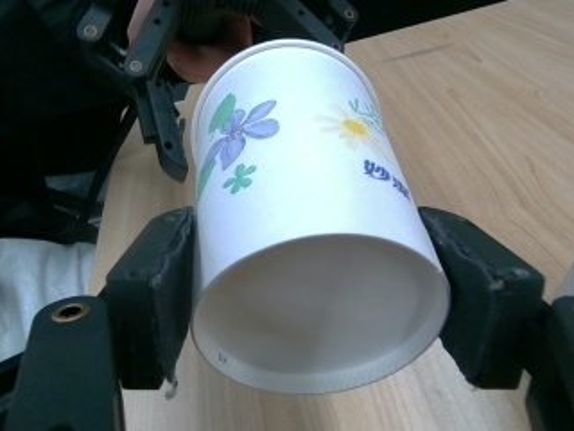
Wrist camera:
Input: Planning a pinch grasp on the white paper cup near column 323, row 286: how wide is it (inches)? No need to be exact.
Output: Best guess: 2 in.
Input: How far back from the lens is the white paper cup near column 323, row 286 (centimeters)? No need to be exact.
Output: About 7 cm.
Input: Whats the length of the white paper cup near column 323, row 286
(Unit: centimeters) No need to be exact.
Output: It's 9 cm long.
